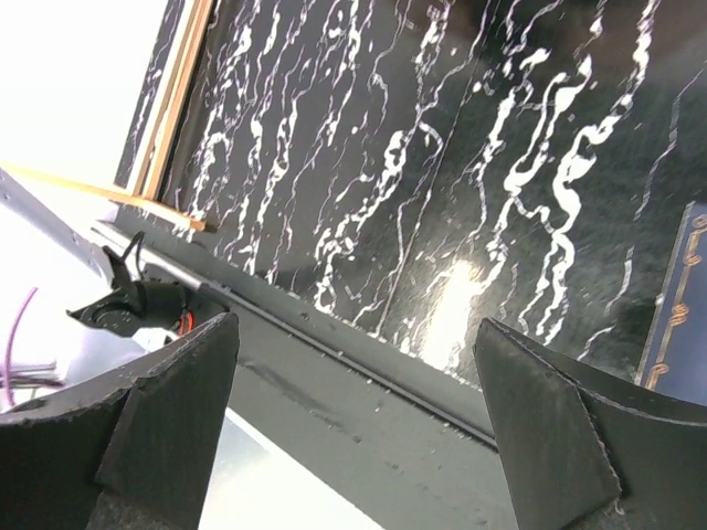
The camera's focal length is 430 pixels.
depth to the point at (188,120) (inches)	25.5
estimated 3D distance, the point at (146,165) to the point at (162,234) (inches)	4.2
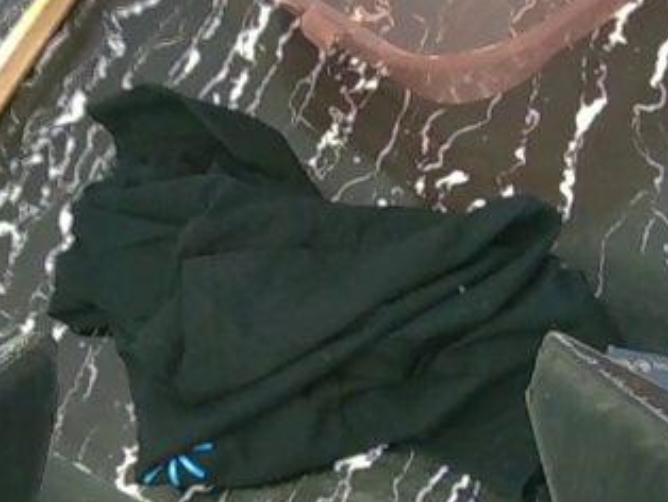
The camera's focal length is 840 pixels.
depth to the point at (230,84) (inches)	28.9
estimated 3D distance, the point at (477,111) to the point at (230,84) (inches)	9.2
